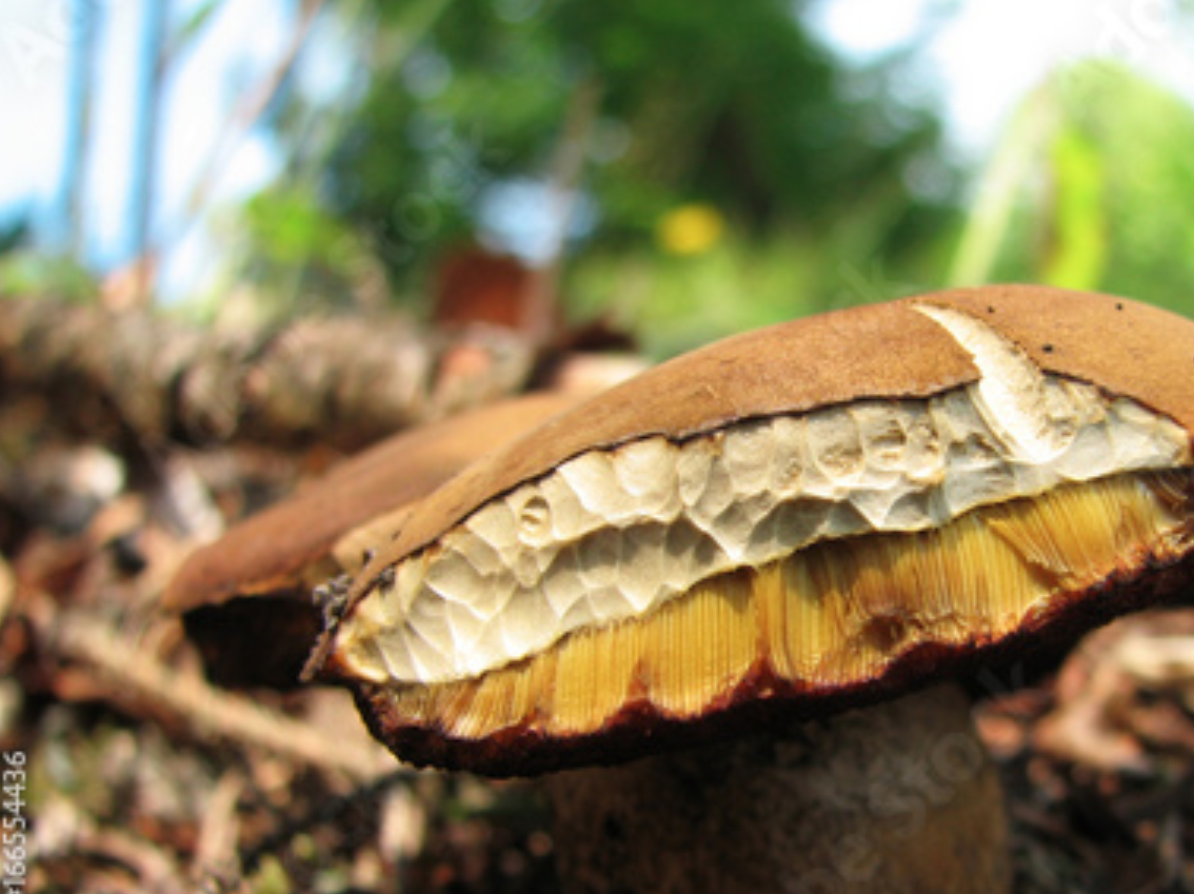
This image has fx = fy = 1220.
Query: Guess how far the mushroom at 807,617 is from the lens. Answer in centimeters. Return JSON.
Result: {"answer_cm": 11.4}
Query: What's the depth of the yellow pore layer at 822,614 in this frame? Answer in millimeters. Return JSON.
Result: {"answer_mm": 114}
